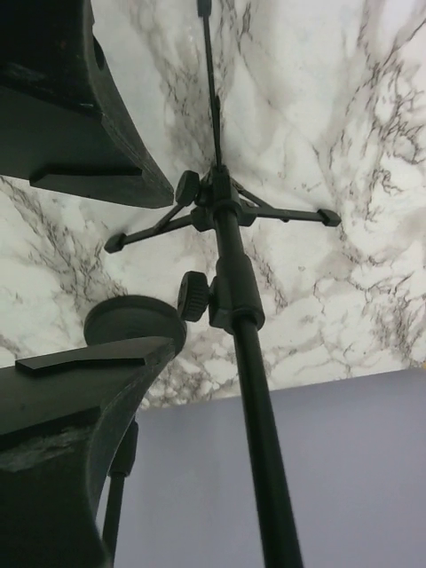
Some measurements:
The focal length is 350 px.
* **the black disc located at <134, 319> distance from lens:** 353mm
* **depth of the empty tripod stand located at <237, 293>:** 146mm
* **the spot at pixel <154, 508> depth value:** 455mm
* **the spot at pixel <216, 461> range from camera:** 481mm
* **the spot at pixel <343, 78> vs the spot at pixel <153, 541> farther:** The spot at pixel <153, 541>
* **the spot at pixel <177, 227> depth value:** 254mm
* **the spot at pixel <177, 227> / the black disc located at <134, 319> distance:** 136mm
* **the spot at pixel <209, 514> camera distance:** 439mm
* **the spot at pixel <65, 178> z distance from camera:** 108mm
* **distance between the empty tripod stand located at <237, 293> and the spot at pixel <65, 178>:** 77mm
